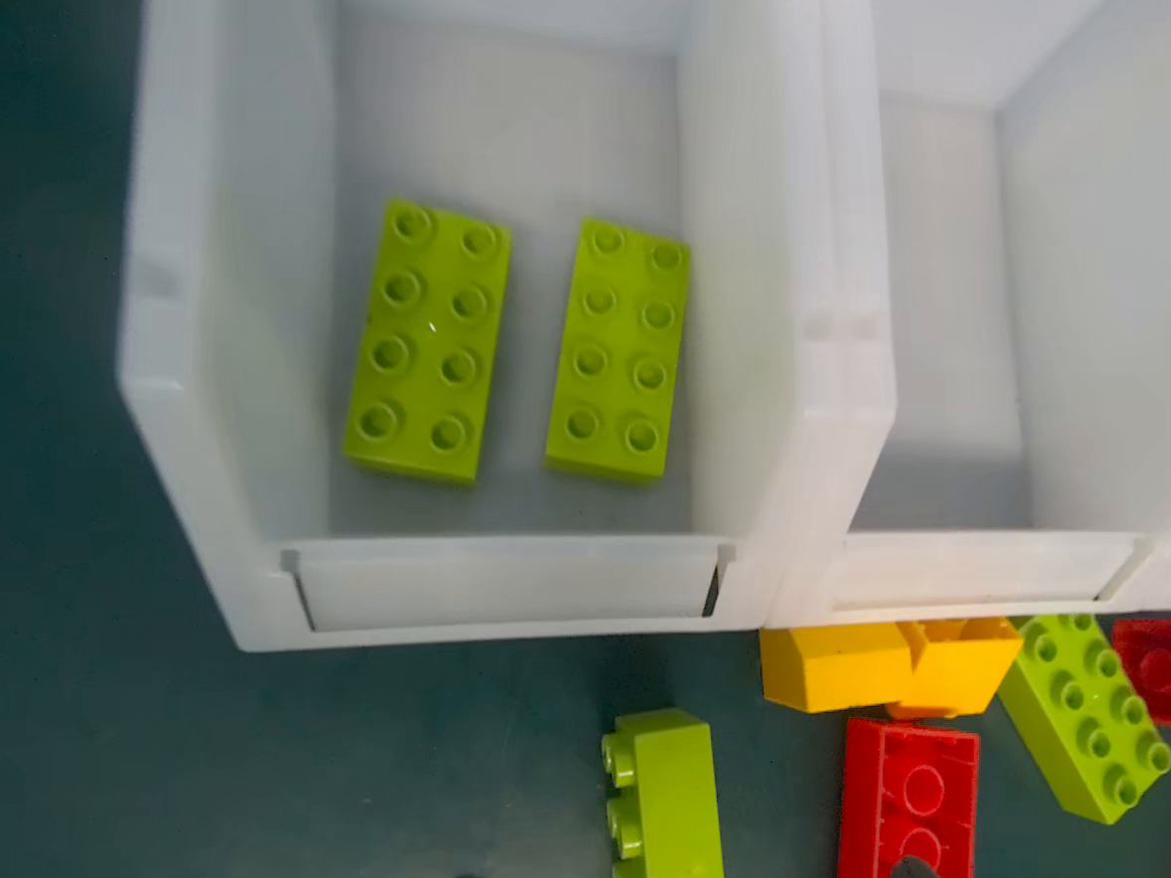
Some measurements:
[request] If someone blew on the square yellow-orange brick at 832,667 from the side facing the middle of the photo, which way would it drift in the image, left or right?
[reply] right
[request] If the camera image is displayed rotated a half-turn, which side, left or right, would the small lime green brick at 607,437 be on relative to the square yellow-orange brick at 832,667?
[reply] right
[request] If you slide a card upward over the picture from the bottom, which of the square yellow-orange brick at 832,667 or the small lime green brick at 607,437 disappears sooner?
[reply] the square yellow-orange brick
